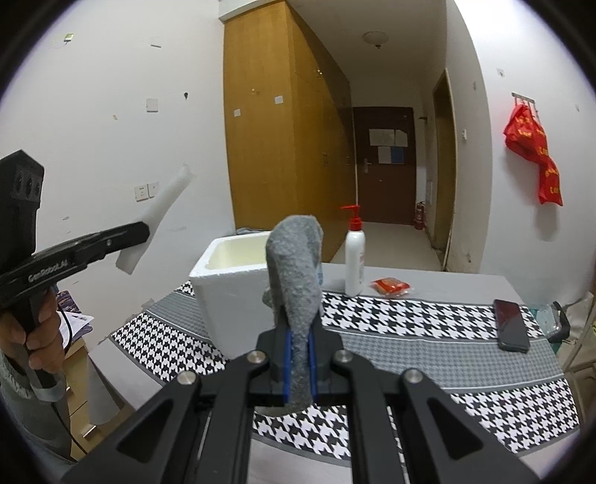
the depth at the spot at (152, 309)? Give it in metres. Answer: 0.485
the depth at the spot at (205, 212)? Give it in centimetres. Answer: 153.1
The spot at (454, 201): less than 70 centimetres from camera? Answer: no
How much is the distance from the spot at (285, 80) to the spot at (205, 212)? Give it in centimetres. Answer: 111.4
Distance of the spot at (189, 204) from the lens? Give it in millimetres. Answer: 1383
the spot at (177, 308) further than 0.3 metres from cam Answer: yes
